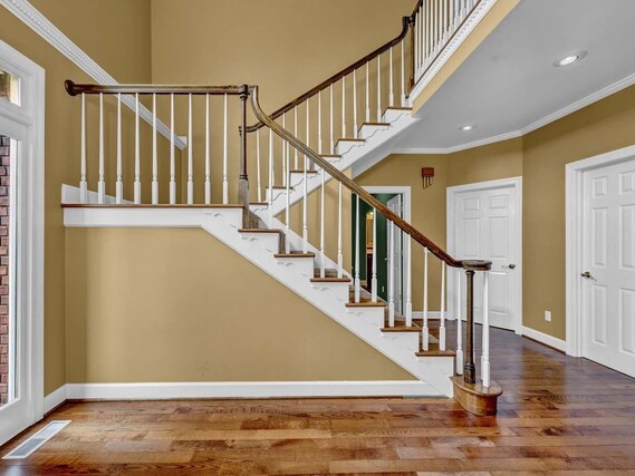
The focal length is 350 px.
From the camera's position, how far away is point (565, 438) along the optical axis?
7.05 ft

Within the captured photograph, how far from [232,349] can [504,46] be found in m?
2.83

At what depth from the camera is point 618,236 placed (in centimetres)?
325

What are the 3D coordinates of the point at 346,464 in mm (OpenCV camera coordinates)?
(149, 1189, 1863)

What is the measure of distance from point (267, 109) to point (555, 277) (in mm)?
3848

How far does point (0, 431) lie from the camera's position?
6.32 feet

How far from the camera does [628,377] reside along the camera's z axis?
123 inches

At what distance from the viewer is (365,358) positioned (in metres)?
2.62

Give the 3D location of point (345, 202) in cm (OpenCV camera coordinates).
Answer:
(30, -40, 397)

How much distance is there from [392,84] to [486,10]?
1.87 meters

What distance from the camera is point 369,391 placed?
8.56 ft

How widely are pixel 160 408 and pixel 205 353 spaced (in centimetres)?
45

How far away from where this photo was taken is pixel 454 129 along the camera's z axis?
425cm

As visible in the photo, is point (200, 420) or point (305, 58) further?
point (305, 58)

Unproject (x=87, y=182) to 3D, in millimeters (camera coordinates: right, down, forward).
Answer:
(-1831, -444, 2732)

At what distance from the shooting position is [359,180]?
4.95 m

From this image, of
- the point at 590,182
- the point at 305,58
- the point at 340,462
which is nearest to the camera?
the point at 340,462

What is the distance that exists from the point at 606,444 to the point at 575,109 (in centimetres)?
304

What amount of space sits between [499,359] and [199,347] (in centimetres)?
282

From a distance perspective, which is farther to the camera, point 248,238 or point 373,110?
point 373,110

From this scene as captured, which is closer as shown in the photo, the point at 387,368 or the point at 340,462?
the point at 340,462

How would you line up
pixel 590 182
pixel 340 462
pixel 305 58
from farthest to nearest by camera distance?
pixel 305 58, pixel 590 182, pixel 340 462

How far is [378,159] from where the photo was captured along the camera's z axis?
4558 millimetres
